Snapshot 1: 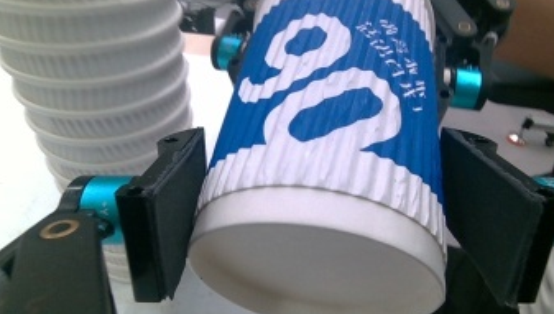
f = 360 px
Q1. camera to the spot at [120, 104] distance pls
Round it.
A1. Approx. 16 cm

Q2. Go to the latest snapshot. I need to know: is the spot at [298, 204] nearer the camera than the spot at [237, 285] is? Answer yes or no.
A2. Yes

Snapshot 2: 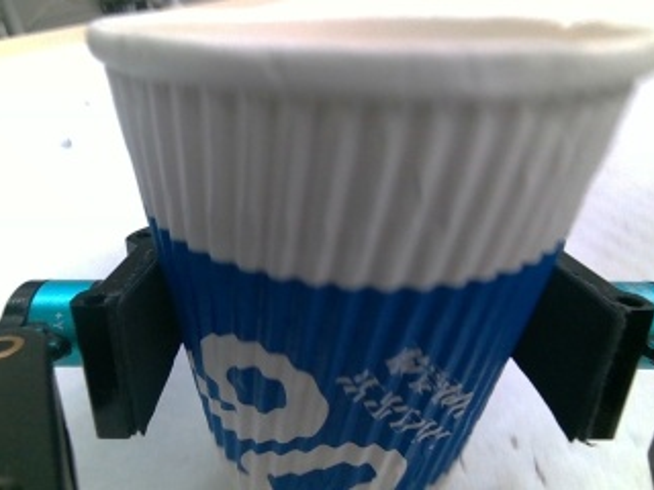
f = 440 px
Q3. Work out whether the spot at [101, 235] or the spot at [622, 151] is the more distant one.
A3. The spot at [622, 151]

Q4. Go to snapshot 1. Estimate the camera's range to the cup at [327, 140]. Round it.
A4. Approx. 8 cm

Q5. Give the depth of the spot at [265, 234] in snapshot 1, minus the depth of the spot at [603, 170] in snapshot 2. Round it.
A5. -15 cm

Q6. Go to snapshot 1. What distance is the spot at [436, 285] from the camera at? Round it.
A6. Approx. 8 cm

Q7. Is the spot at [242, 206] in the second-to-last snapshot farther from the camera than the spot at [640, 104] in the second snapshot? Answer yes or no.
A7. No

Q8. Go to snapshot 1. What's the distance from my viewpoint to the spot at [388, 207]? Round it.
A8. Approx. 7 cm

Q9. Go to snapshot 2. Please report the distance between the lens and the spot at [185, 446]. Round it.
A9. Approx. 11 cm

